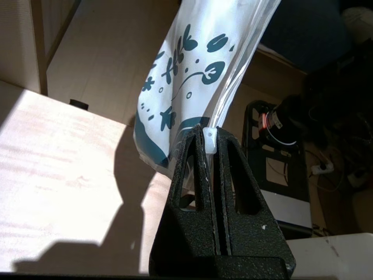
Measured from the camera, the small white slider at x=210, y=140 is 109 mm away.
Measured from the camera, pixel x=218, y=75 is 140 mm away.
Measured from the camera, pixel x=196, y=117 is 142 mm away.
